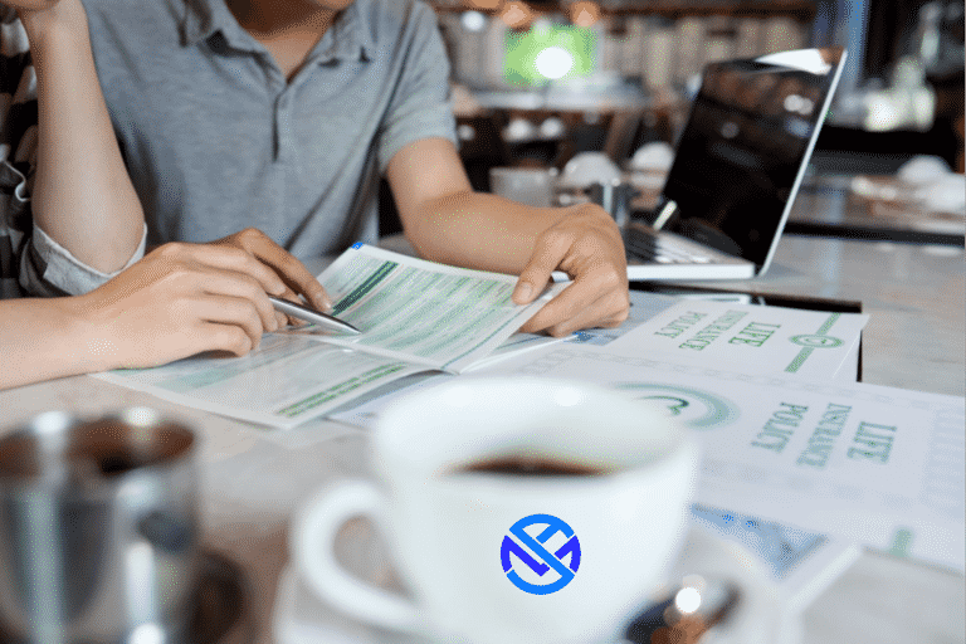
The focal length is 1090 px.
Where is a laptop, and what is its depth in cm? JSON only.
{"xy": [737, 169], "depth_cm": 115.9}
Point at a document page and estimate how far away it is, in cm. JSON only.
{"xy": [268, 379], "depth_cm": 70.8}
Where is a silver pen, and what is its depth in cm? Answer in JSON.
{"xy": [311, 315], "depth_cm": 78.9}
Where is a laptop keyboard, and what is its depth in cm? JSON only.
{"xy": [659, 248], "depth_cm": 113.7}
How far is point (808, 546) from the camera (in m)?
0.529
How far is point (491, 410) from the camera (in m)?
0.473
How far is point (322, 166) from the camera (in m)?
1.229
